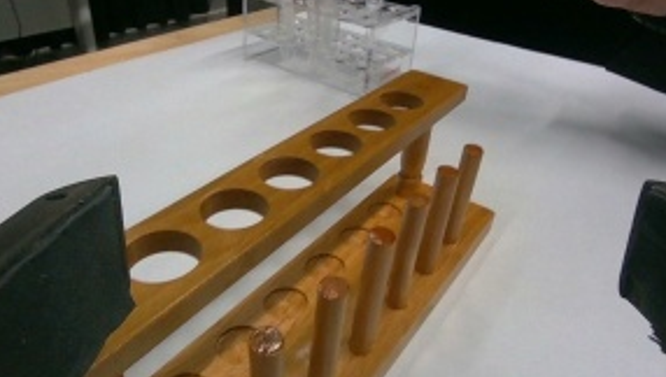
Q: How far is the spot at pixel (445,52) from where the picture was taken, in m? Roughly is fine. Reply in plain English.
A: The camera sees the spot at pixel (445,52) at a depth of 0.59 metres.
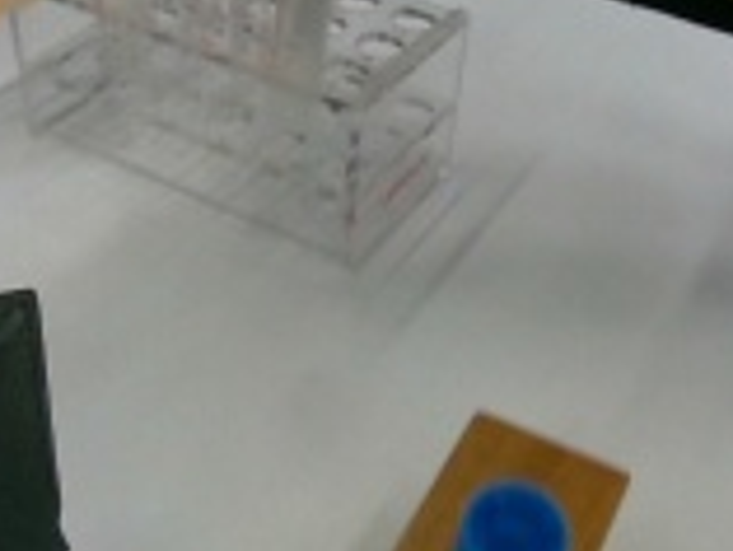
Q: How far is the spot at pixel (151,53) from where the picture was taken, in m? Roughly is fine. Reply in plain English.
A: The camera sees the spot at pixel (151,53) at a depth of 0.37 metres.
